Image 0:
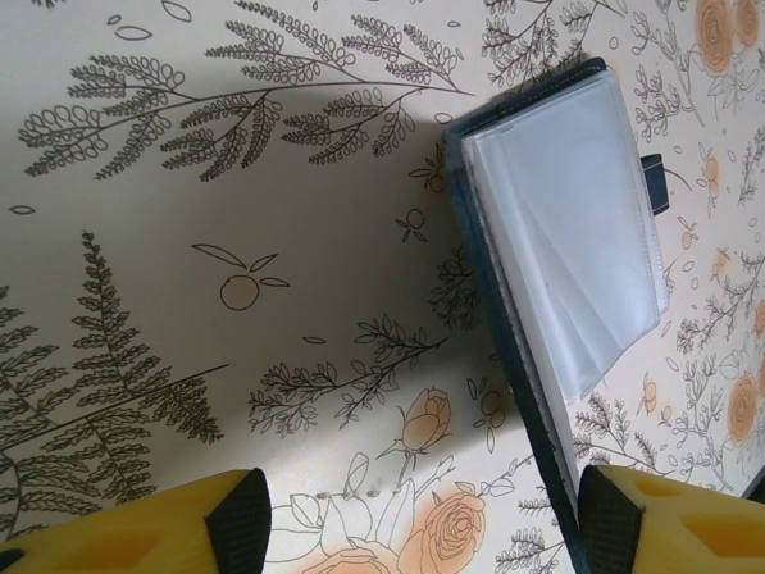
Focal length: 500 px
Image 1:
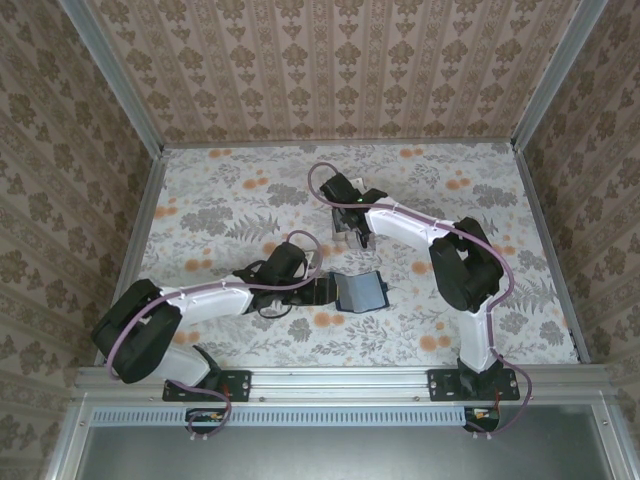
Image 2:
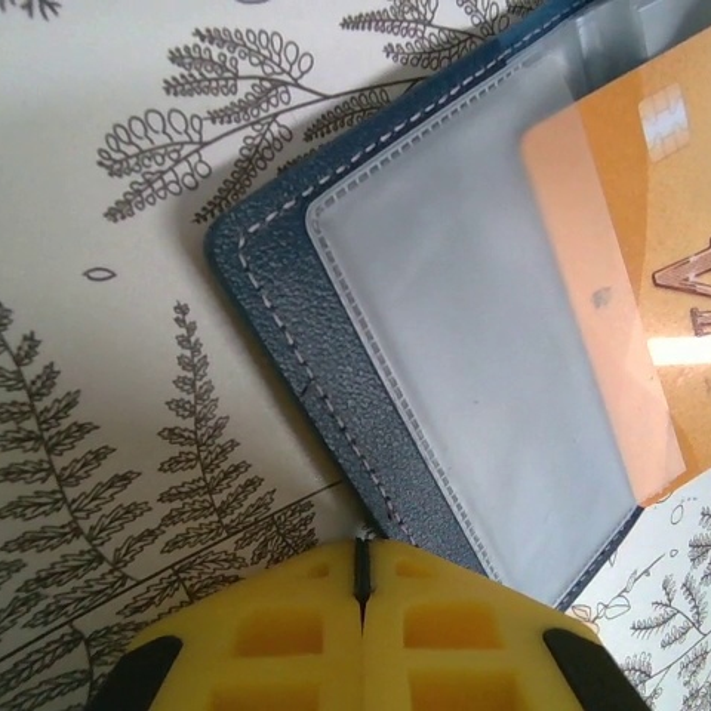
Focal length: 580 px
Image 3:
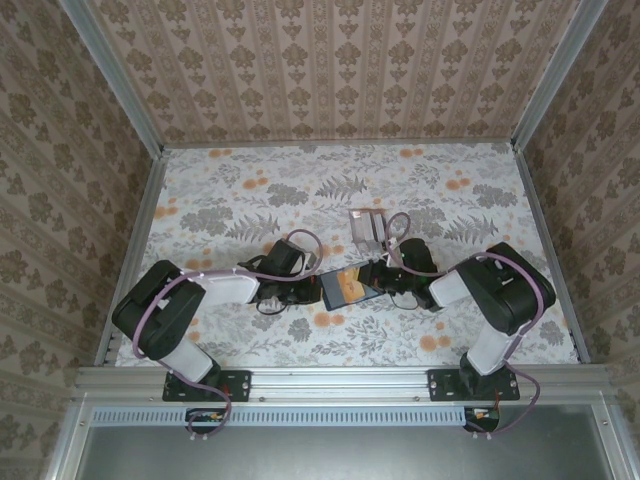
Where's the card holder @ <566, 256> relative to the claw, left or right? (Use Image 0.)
right
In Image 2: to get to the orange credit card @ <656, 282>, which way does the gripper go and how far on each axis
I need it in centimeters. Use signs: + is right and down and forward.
[+5.5, -3.8, +3.3]
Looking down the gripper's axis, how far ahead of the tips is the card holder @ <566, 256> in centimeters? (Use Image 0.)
8.4
